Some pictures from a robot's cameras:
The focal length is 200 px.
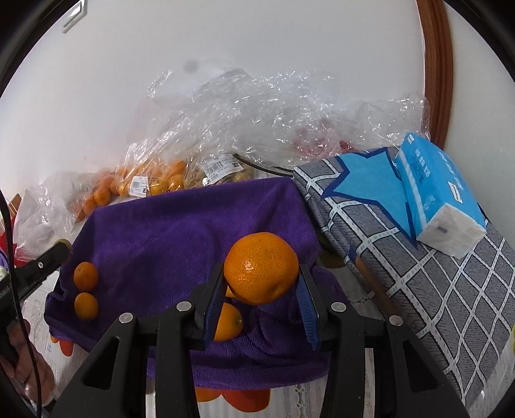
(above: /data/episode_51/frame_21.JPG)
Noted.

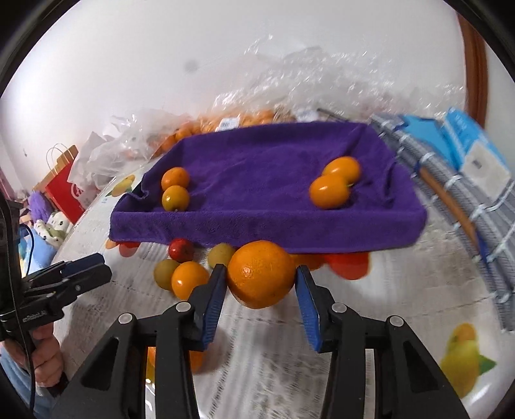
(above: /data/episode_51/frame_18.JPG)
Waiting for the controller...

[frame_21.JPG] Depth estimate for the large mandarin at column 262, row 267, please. 10 centimetres
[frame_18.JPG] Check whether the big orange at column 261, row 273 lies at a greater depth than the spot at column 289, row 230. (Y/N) N
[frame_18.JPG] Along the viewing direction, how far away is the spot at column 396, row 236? 13 centimetres
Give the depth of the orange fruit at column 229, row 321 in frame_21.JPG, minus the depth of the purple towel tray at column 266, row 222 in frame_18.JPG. -2 centimetres
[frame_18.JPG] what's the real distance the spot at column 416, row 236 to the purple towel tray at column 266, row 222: 13 centimetres
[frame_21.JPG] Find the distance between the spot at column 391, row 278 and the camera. 12 centimetres
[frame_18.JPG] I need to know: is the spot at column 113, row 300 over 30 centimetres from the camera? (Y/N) N
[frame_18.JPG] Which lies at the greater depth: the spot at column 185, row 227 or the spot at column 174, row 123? the spot at column 174, row 123
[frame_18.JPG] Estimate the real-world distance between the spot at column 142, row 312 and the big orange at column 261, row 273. 13 centimetres
